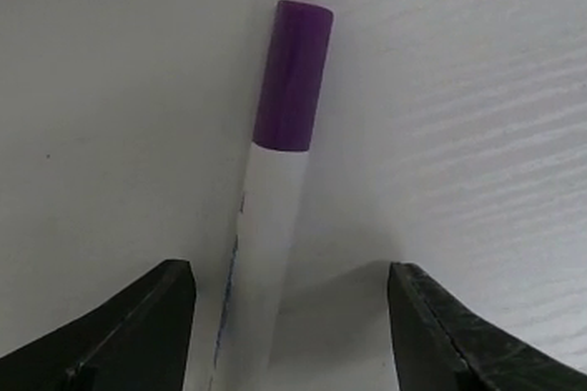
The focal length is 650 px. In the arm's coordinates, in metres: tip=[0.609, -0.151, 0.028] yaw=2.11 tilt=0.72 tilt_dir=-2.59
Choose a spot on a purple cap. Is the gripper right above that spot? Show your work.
Purple cap: at (300, 27)
Going straight down, the gripper lands at: (288, 274)
Gap right in the image ≈ 0.003 m
Gap up in the image ≈ 0.054 m
Image right, in the arm's axes = (cos(yaw), sin(yaw)) = (cos(2.11), sin(2.11)) = (-0.513, 0.858)
Image up, in the arm's axes = (-sin(yaw), cos(yaw)) = (-0.858, -0.513)
Move = gap right × image right + gap up × image up = 0.003 × (-0.513, 0.858) + 0.054 × (-0.858, -0.513) = (-0.048, -0.025) m
New position = tip + move = (0.609, -0.151) + (-0.048, -0.025) = (0.561, -0.176) m
Distance to move = √((-0.048)² + (-0.025)²) = 0.054 m
Lined up (within 0.02 m)? 0.054 ≥ 0.02, so no
